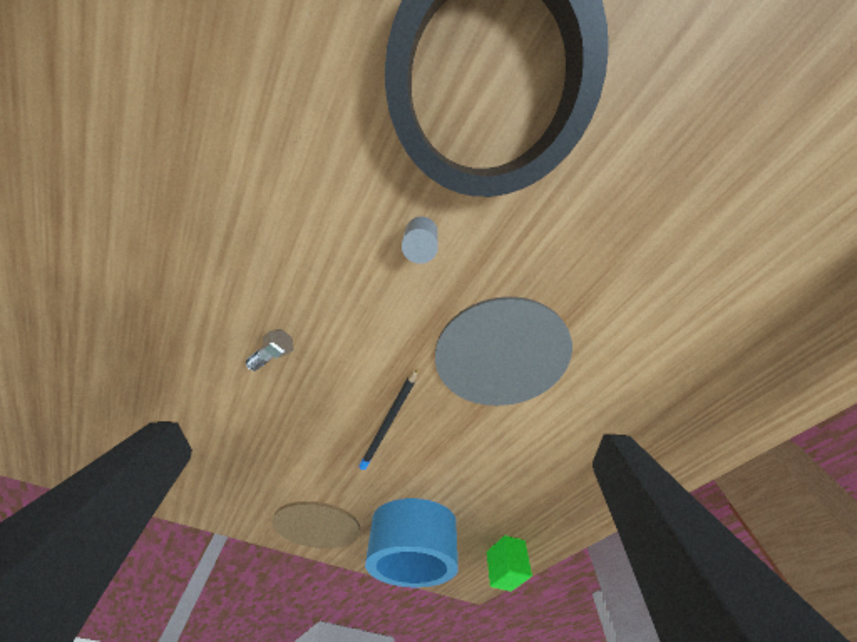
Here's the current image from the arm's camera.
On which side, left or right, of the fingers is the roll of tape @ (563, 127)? Right
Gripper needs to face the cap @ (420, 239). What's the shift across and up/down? Right 3 millimetres / up 13 millimetres
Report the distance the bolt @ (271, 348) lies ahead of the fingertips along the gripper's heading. Approx. 136 millimetres
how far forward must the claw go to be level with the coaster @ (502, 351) Approx. 151 millimetres
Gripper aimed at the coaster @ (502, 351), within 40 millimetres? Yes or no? No
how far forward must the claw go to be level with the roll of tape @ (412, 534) Approx. 127 millimetres
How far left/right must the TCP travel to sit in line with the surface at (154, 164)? Left 150 millimetres
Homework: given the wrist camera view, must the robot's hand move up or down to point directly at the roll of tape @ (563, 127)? Up
